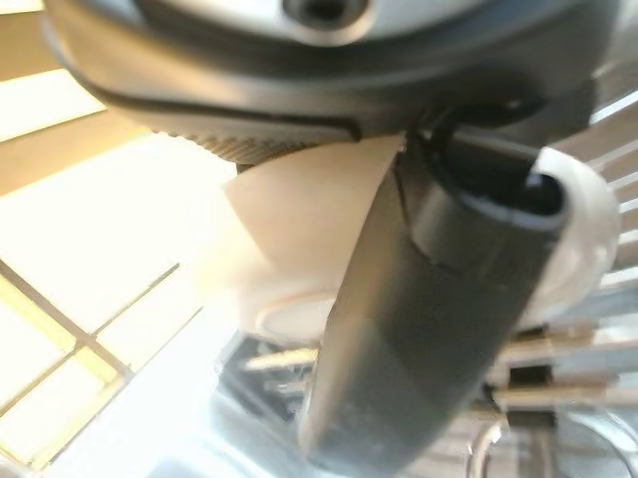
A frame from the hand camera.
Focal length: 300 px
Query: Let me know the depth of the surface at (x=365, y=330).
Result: 2.6 inches
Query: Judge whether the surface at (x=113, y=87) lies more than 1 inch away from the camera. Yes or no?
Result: yes
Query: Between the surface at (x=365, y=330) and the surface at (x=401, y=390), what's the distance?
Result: 0.8 inches
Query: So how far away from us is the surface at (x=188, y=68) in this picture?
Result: 1.9 inches
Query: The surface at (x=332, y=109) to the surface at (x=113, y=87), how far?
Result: 1.5 inches
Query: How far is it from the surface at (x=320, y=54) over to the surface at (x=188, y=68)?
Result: 0.8 inches
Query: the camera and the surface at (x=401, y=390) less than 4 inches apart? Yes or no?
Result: yes
